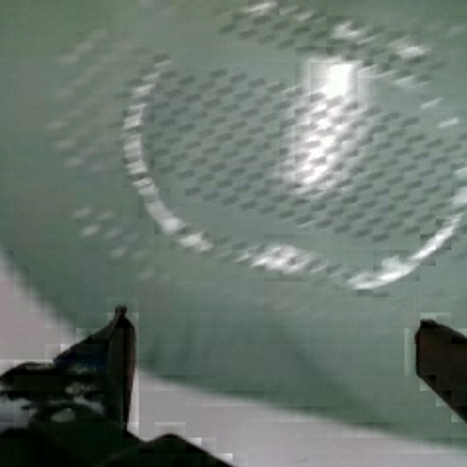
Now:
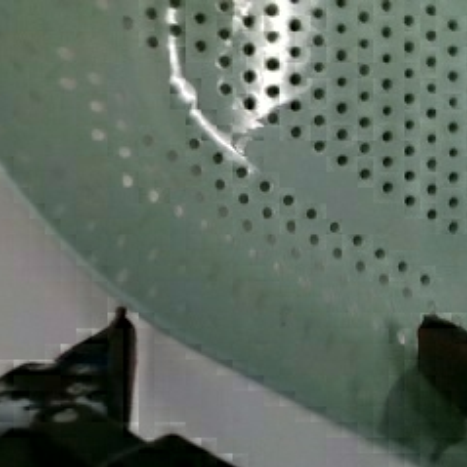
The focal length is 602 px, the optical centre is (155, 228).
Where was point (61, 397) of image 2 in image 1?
on the gripper
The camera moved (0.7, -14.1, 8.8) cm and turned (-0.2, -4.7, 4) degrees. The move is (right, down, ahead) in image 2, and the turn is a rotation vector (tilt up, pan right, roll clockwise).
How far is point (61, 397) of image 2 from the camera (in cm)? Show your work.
Match in image 1: it moves with the camera, so can't triangulate
Estimated depth ≈ 11.1 cm
